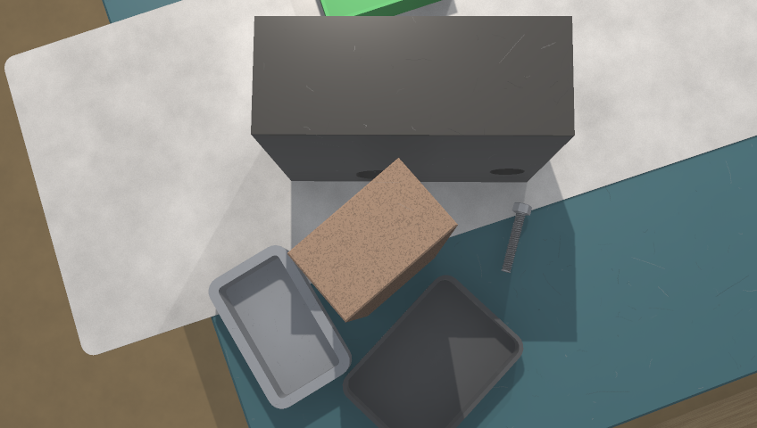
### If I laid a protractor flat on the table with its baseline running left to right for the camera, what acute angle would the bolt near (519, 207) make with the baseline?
74°

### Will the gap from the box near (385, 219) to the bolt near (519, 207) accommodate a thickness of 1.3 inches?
Yes

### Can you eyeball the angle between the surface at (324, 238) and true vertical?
90°

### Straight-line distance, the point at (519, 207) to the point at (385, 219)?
10.2 inches

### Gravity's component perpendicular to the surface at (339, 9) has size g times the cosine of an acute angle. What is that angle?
0°

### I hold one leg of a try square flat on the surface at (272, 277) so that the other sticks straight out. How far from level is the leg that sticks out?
90°

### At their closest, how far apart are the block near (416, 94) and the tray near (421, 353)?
2.9 inches

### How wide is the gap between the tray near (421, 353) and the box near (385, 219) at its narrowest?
0.5 inches

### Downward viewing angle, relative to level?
83°

